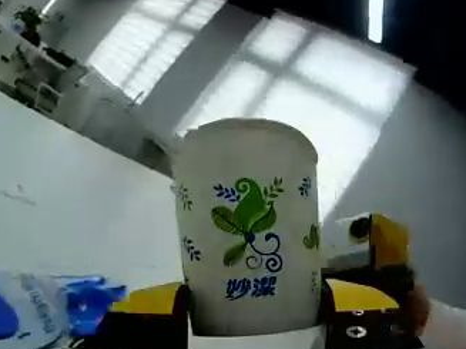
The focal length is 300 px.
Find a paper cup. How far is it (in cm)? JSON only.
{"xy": [245, 171], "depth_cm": 9.8}
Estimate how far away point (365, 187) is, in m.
2.28
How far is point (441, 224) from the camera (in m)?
1.98
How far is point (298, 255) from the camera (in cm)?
9.7
